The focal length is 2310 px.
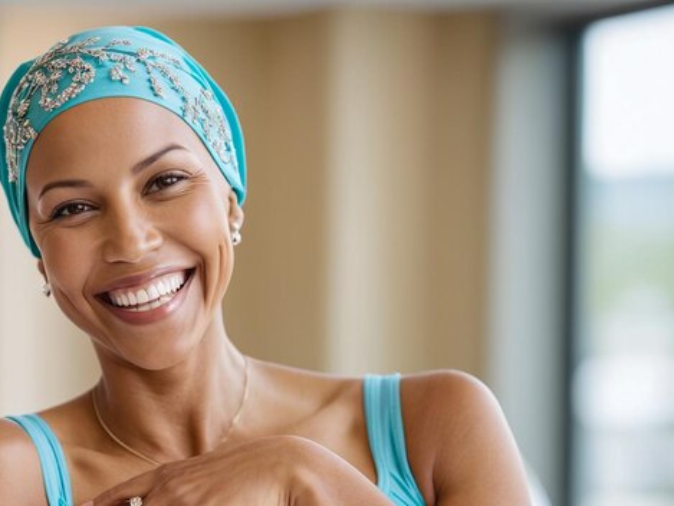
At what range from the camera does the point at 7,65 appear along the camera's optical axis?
10.6 meters

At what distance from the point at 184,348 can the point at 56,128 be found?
235 millimetres

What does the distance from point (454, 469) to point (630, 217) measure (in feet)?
24.2

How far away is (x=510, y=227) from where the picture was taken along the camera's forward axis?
32.3ft

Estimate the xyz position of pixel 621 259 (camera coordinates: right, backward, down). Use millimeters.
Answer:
(1195, -9700, 27)

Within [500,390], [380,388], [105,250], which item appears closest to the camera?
[105,250]

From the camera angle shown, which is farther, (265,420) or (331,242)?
(331,242)

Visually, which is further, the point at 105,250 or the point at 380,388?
the point at 380,388

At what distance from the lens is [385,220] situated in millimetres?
10153

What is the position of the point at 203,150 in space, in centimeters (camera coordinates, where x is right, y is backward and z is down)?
(-13, -223, -10)

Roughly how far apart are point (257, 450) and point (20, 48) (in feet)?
28.1

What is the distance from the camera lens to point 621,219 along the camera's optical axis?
969 centimetres

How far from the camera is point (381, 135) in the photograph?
33.2 ft

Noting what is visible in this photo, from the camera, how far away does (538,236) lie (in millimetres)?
9943

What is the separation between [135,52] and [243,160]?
22cm

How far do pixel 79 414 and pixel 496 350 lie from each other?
7.53 m

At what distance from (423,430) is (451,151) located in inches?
299

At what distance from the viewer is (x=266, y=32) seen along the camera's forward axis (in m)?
10.8

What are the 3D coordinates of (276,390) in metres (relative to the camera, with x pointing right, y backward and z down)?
(-0.06, -2.45, 0.15)

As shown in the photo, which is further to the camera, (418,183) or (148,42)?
(418,183)

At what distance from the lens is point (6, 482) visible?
2.22 metres

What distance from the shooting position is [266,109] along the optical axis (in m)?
10.7

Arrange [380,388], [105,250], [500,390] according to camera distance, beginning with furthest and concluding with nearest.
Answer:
1. [500,390]
2. [380,388]
3. [105,250]
